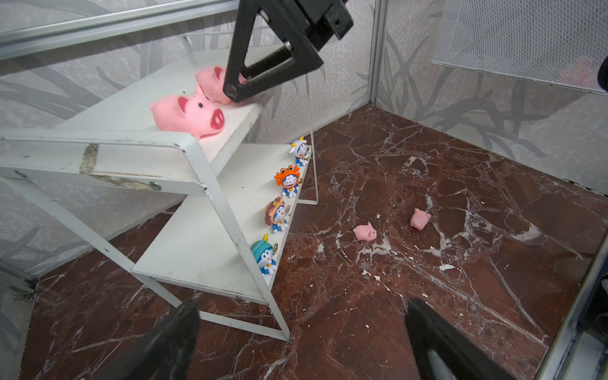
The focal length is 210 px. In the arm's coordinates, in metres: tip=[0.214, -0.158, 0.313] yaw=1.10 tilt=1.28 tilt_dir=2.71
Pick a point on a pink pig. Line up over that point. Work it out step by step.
Pink pig: at (182, 114)
Where the gripper would land: below the image
Gap right in the image ≈ -0.074 m
Gap up in the image ≈ 0.101 m
Image right, in the arm's axes = (cos(yaw), sin(yaw)) = (cos(1.10), sin(1.10)) = (0.454, 0.891)
Image up, in the arm's axes = (-sin(yaw), cos(yaw)) = (-0.891, 0.454)
Move = gap right × image right + gap up × image up = -0.074 × (0.454, 0.891) + 0.101 × (-0.891, 0.454) = (-0.124, -0.020) m
New position = tip + move = (0.214, -0.158) + (-0.124, -0.020) = (0.090, -0.178) m
Distance to move = √((-0.124)² + (-0.020)²) = 0.126 m
Lined up already (within 0.02 m)? 0.126 ≥ 0.02, so no
